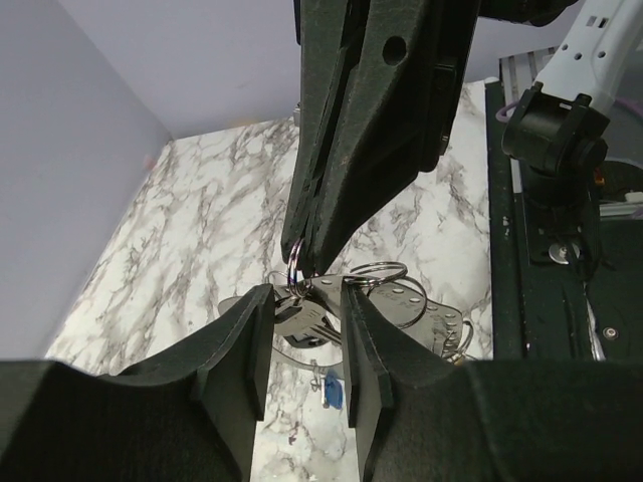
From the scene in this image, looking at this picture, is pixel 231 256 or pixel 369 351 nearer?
pixel 369 351

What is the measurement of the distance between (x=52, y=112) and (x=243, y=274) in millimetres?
476

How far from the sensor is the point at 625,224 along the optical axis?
0.434 meters

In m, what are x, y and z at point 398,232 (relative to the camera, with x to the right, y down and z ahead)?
(0.101, -0.018, 0.543)

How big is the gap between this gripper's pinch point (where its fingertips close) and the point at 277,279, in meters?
0.430

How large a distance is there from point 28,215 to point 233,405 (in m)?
0.755

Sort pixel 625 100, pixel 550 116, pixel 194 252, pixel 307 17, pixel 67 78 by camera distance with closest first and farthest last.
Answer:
1. pixel 307 17
2. pixel 550 116
3. pixel 625 100
4. pixel 194 252
5. pixel 67 78

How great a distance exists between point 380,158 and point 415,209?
0.414 meters

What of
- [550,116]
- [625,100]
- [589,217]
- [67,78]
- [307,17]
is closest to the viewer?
[307,17]

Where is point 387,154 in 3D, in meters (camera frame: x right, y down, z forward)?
(0.025, -0.037, 0.158)

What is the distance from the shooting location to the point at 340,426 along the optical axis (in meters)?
0.423

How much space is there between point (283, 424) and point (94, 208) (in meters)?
0.594

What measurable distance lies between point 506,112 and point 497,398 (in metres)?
0.639

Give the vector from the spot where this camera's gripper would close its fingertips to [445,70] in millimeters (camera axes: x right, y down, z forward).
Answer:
(55, -89, 8)

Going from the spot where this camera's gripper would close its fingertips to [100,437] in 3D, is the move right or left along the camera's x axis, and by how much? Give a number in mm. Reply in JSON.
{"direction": "left", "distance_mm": 18}

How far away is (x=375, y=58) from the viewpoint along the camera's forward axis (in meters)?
0.132

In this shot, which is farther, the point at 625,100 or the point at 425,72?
the point at 625,100

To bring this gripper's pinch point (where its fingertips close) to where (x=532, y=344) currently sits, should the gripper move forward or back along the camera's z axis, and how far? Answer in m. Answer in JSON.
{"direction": "forward", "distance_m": 0.254}

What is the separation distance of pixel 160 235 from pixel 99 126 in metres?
0.272

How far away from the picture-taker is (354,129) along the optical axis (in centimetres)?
13.7

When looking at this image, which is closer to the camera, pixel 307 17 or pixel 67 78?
pixel 307 17

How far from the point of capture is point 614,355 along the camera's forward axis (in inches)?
14.50

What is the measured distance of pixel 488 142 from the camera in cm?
57.9

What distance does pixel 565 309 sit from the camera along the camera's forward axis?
40.9cm

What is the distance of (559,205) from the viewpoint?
1.502 ft

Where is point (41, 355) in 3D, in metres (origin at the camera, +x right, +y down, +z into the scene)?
(-0.489, 0.190, 0.673)

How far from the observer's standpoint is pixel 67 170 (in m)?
0.726
